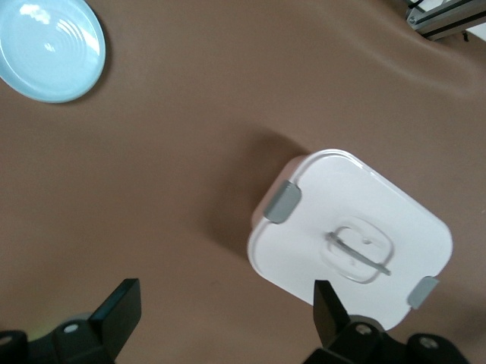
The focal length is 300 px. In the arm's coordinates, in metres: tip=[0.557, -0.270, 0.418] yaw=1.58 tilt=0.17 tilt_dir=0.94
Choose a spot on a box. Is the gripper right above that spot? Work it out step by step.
Box: pixel (354, 235)
Spot straight below the gripper: (210, 177)
Gap right in the image ≈ 0.223 m
Gap up in the image ≈ -0.081 m
Image right, in the arm's axes = (cos(yaw), sin(yaw)) = (cos(1.58), sin(1.58)) = (-0.009, 1.000)
Image up, in the arm's axes = (-sin(yaw), cos(yaw)) = (-1.000, -0.009)
Move = gap right × image right + gap up × image up = 0.223 × (-0.009, 1.000) + (-0.081) × (-1.000, -0.009) = (0.079, 0.224) m
Goal = tip + move = (0.557, -0.270) + (0.079, 0.224) = (0.636, -0.046) m
Length of the move = √(0.079² + 0.224²) = 0.238 m
Lined up (within 0.02 m)? 0.238 ≥ 0.02, so no
